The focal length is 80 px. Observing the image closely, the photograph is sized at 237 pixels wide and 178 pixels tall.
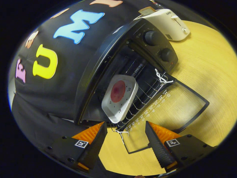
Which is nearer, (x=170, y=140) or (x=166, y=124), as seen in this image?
(x=170, y=140)

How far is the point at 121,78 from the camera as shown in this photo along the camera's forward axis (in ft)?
0.820

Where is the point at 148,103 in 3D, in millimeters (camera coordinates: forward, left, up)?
(232, -92, -52)

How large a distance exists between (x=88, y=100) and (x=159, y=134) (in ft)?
0.472

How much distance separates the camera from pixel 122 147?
214mm

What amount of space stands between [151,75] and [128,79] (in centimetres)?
7.2

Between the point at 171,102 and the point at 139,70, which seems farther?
the point at 139,70

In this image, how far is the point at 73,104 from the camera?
69.3cm

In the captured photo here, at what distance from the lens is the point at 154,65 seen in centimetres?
15.9

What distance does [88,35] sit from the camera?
0.418m

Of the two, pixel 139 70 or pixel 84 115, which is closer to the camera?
pixel 84 115

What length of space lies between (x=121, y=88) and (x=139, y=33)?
0.570ft

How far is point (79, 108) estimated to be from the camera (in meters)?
0.158

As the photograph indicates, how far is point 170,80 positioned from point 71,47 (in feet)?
2.123

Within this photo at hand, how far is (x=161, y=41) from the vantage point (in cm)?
11.7

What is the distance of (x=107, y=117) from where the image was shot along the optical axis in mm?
252

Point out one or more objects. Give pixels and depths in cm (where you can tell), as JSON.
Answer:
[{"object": "white toaster", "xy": [167, 23]}, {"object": "wooden table", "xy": [213, 74]}, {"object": "white plate", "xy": [120, 98], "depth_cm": 21.7}, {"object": "open toaster oven", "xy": [125, 71]}, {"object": "wire rack", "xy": [149, 91]}]

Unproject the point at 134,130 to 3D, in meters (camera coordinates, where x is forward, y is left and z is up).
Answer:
(0.223, -0.049, -0.156)
